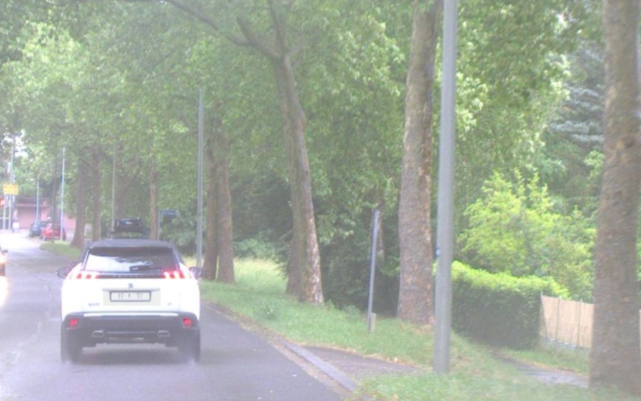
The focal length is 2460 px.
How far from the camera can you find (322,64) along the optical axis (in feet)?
178

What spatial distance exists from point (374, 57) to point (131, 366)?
67.5ft

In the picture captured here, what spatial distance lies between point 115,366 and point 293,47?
954 inches

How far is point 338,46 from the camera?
162ft

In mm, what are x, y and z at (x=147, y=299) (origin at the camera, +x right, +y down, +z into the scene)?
(-2096, 1186, 29682)

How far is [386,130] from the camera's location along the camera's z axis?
2521 inches

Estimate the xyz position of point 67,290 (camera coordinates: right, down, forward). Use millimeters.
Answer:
(-3082, 1088, 29782)

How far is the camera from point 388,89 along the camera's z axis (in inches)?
2263

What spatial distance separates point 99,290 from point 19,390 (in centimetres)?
513

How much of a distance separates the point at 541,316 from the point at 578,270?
10.2m

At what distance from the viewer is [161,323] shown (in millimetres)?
29573

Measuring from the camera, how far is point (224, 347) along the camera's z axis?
2952cm

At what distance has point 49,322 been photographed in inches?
1168

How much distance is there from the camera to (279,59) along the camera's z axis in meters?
57.5

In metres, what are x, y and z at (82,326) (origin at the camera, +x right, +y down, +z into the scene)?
(-2.88, 1.52, 29.64)

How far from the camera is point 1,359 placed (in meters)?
30.7

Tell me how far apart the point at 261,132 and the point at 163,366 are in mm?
43702
